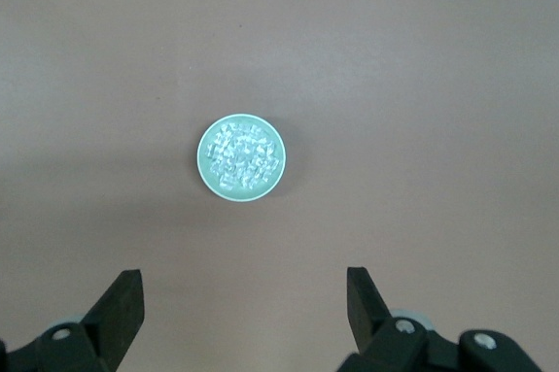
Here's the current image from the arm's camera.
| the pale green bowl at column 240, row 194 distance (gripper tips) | 43.6 cm |
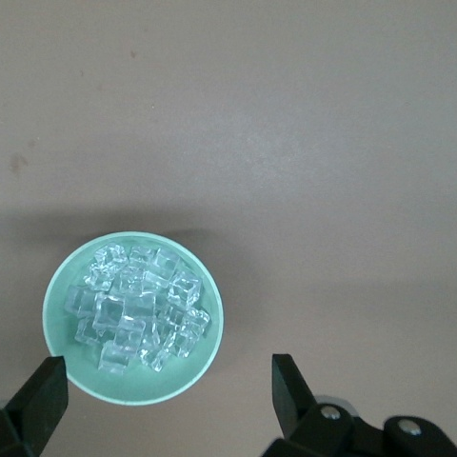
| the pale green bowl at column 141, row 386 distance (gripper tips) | 15.6 cm |
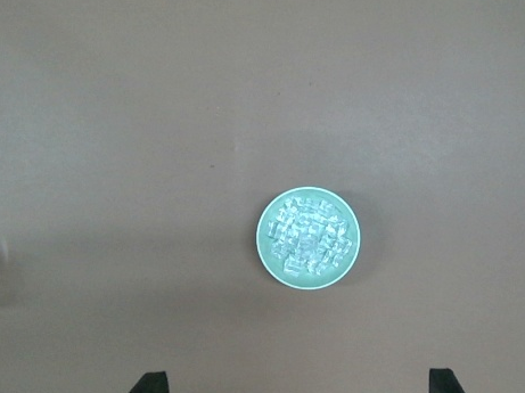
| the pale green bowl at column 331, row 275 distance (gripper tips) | 43.0 cm |
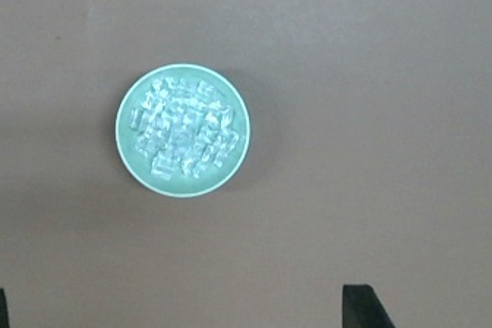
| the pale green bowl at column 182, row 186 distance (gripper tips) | 43.1 cm |
